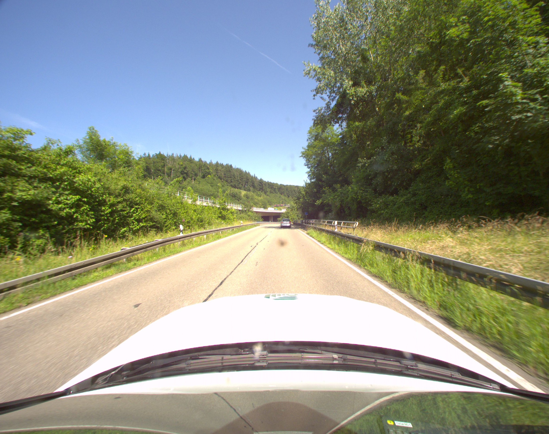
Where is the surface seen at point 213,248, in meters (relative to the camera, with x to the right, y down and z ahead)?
(-3.50, 1.72, 11.09)

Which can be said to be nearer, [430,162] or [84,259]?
[84,259]

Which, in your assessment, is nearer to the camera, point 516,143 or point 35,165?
point 35,165

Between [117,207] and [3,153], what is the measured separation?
4441 millimetres

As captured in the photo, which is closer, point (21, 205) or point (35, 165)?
point (21, 205)

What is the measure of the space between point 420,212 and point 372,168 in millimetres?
5964

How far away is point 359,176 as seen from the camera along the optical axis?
21.8m

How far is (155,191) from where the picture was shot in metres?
14.4

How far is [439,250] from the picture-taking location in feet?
18.8

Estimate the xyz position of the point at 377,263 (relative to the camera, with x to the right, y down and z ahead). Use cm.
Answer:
(271, 127, 562)

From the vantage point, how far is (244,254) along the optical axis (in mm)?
8981

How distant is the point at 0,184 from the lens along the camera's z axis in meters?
5.48

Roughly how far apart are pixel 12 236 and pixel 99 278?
268 centimetres

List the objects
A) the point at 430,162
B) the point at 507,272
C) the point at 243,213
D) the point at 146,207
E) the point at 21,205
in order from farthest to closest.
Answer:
the point at 243,213, the point at 430,162, the point at 146,207, the point at 21,205, the point at 507,272

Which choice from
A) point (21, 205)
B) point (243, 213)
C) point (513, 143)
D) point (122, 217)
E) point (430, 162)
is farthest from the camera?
point (243, 213)

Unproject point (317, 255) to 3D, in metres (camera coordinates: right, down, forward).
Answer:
(1.60, 1.60, 8.37)

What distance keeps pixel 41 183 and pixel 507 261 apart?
489 inches

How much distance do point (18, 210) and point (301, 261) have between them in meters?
8.43

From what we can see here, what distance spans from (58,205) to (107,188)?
120 inches

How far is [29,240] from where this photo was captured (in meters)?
5.67

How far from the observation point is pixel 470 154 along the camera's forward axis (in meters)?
9.19

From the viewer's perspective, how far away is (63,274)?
4901 mm

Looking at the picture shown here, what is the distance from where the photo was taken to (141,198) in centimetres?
1252
